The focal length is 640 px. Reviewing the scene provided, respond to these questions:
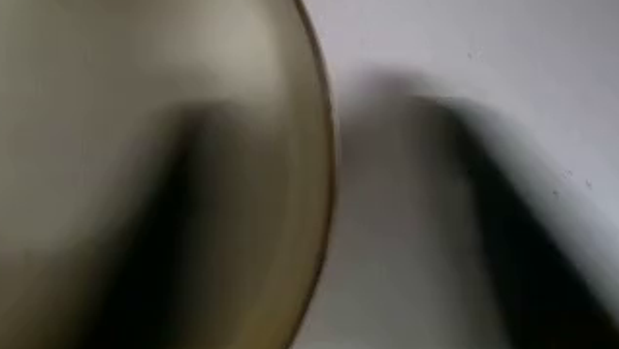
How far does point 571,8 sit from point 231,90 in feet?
0.27

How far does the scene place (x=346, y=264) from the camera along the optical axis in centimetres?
15.8

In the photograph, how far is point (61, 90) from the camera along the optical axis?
157 millimetres

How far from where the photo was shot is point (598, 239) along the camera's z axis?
0.495 feet

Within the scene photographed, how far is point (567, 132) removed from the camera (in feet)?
0.50

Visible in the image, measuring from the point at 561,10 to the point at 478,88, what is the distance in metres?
0.03

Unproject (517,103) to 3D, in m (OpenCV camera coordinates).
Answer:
(0.050, -0.017, 0.154)

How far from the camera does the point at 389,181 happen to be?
0.516ft

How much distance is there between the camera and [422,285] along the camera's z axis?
156 mm

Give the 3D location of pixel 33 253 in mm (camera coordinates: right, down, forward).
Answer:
(-69, 20, 158)

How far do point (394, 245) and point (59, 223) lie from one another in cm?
8.3

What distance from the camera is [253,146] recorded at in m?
0.15

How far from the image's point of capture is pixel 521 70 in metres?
0.15

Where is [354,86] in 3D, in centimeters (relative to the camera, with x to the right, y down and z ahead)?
(1.1, -2.2, 16.0)

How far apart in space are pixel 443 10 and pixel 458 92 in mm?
21

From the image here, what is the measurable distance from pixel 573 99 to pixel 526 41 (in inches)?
0.69

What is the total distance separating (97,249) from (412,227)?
77 millimetres

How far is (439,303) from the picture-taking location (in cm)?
15.6
